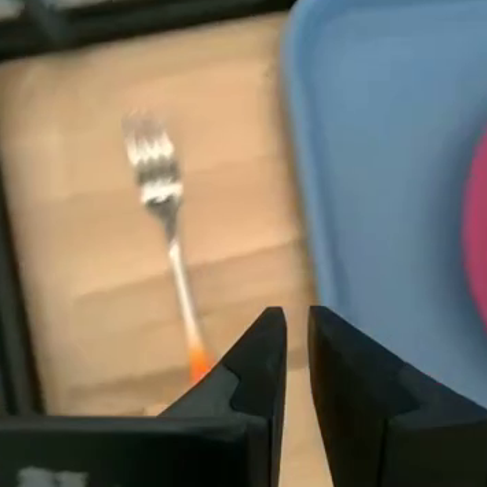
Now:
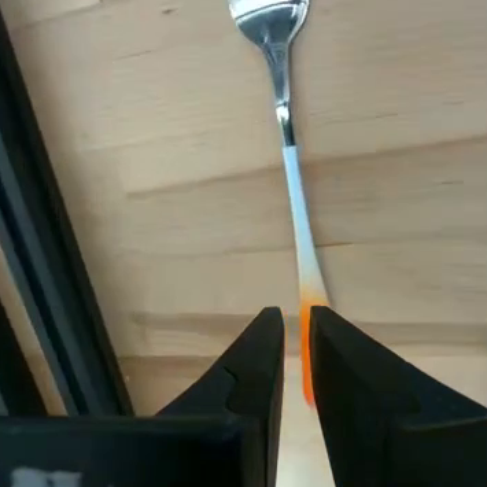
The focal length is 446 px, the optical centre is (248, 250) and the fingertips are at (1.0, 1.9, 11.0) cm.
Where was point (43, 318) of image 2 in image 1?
[4, 388]
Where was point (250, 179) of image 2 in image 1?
[152, 282]
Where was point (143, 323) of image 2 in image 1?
[77, 396]
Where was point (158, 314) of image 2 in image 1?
[90, 384]
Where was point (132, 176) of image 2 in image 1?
[76, 287]
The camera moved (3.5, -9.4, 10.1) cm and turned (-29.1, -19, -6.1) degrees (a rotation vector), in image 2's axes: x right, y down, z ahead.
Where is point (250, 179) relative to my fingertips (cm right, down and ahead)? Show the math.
In image 1: (152, 282)
Lens distortion: small
Without the rotation = (152, 282) rotated by (29.1, 19, 6.1) degrees = (313, 38)
Shift in y = 38 − 179 = -141 px
Pixels from centre = 38 − 250 = -212 px
Depth = (focal length × move down − pixels from centre × move ahead) ÷ shift = (446 × (-9.4) − (-212) × 10.1) ÷ (-141) = (-4192.4 − (-2141.2)) ÷ (-141) = -2051.2 ÷ (-141) = 14.5 cm
Right of the camera = (x − centre x) × depth ÷ focal length = (250 − 248) × 14.5 ÷ 446 = 0.1 cm
Down from the camera = (y − centre y) × depth ÷ focal length = (179 − 250) × 14.5 ÷ 446 = -2.3 cm
Offset = (right, down, depth) − fingertips = (0.1, -2.3, 14.5) − (1.0, 1.9, 11.0) = (-0.9, -4.2, 3.5) cm
Between the fingers? no
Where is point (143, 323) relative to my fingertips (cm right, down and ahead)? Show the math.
In image 1: (77, 396)
Lens distortion: small
Without the rotation = (77, 396) rotated by (29.1, 19, 6.1) degrees = (236, 150)
Shift in y = 150 − 323 = -173 px
Pixels from centre = 150 − 250 = -100 px
Depth = (focal length × move down − pixels from centre × move ahead) ÷ shift = (446 × (-9.4) − (-100) × 10.1) ÷ (-173) = (-4192.4 − (-1010)) ÷ (-173) = -3182.4 ÷ (-173) = 18.4 cm
Right of the camera = (x − centre x) × depth ÷ focal length = (143 − 248) × 18.4 ÷ 446 = -4.3 cm
Down from the camera = (y − centre y) × depth ÷ focal length = (323 − 250) × 18.4 ÷ 446 = 3.0 cm
Offset = (right, down, depth) − fingertips = (-4.3, 3.0, 18.4) − (1.0, 1.9, 11.0) = (-5.3, 1.1, 7.4) cm
Between the fingers? no
